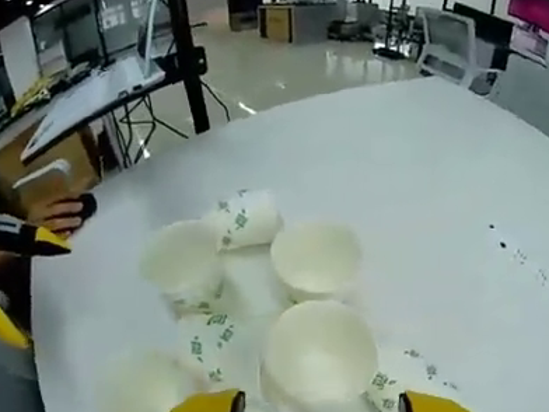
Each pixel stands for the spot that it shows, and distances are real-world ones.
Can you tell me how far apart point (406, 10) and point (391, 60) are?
1158 mm

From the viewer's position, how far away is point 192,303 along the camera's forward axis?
23.2 cm

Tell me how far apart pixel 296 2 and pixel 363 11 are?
1114 millimetres

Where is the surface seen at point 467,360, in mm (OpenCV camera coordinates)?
(183, 147, 208)

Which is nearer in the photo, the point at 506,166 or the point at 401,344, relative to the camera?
the point at 401,344

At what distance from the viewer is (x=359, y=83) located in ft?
8.835

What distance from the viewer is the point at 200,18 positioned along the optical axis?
4.684m

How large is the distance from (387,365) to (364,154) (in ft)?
1.175

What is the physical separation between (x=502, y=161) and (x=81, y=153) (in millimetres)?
1880

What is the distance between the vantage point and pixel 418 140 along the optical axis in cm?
49.8

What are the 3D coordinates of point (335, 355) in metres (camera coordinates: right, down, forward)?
(0.037, 0.095, 0.166)

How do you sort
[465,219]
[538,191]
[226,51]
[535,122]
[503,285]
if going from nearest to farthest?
[503,285]
[465,219]
[538,191]
[535,122]
[226,51]

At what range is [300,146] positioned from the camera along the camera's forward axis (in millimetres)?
496

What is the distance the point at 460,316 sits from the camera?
9.63 inches

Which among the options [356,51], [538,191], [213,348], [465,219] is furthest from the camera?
[356,51]

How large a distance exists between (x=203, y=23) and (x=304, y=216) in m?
5.873

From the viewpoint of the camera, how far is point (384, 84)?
2.405ft

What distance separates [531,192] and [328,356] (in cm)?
49.9

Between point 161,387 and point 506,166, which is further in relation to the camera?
point 506,166

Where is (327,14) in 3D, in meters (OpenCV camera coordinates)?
(0.661, -3.003, 3.790)

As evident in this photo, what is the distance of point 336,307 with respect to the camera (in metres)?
0.187

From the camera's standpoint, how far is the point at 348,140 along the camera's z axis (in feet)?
1.647
